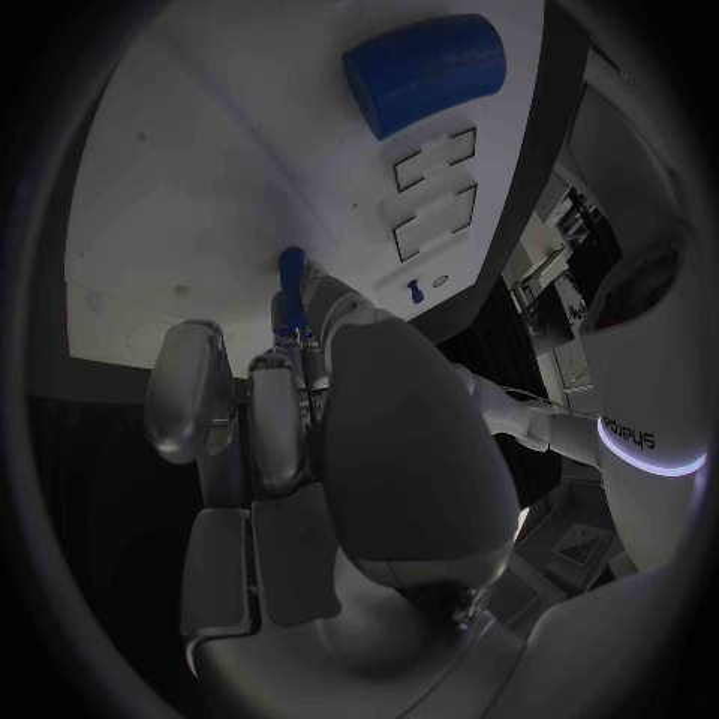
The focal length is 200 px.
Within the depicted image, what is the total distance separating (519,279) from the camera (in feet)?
3.733

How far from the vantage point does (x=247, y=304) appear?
0.462ft

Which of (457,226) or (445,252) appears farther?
(445,252)

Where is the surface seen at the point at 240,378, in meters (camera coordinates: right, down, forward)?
(-0.171, 0.023, 0.275)

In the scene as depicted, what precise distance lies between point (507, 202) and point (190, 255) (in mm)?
277

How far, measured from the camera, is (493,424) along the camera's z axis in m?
0.429

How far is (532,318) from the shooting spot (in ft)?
3.958

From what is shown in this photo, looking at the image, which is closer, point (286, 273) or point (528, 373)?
point (286, 273)

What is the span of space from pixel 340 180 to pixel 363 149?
0.066ft

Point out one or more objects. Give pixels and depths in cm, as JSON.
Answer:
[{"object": "small blue peg", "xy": [288, 279], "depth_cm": 11.1}]

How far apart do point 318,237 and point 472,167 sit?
4.92 inches

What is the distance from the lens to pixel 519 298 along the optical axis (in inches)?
47.16

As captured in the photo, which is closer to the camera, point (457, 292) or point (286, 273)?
point (286, 273)

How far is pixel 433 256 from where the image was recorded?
0.625 feet

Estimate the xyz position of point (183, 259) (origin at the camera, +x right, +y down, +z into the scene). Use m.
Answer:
(-0.091, -0.043, 0.080)

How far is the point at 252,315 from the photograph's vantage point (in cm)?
15.7

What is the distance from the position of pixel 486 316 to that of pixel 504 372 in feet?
1.200

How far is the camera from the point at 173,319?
0.398 ft
